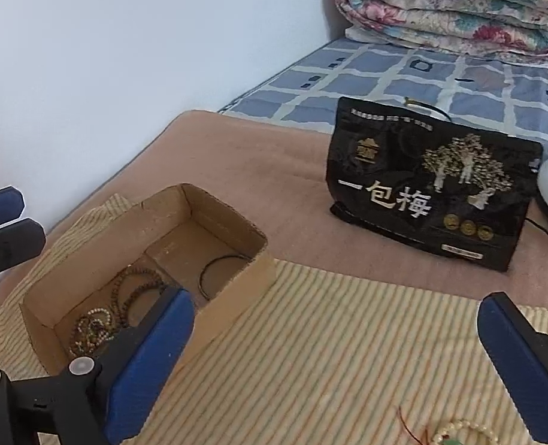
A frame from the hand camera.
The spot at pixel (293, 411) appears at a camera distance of 29 centimeters.
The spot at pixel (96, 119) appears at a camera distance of 56 centimeters.
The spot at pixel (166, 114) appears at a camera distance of 69 centimeters.
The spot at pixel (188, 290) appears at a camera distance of 40 centimeters.
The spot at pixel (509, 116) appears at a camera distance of 62 centimeters.
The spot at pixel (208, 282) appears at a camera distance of 41 centimeters.
